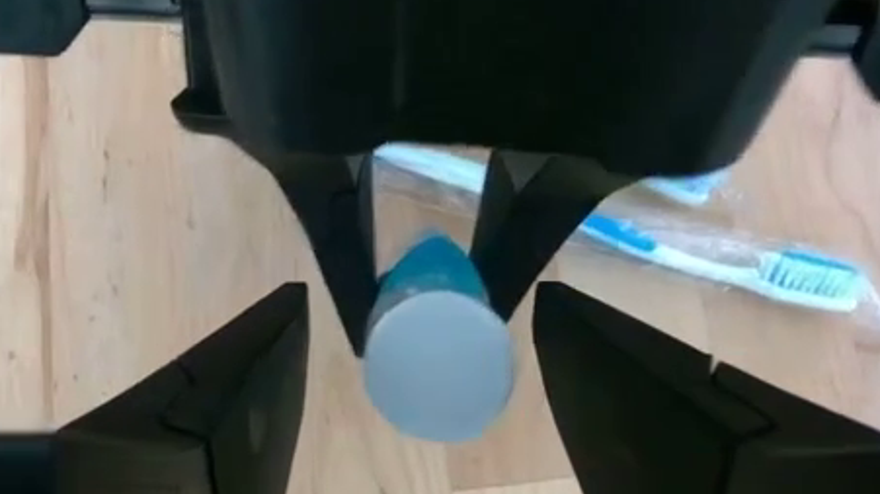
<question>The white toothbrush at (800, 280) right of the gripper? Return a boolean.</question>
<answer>True</answer>
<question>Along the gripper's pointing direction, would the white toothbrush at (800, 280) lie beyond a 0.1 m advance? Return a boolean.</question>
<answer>False</answer>
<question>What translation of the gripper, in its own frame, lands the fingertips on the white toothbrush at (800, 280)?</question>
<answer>Right by 0.134 m, then down by 0.041 m, then forward by 0.086 m.</answer>
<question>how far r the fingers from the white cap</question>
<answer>0.021 m.</answer>
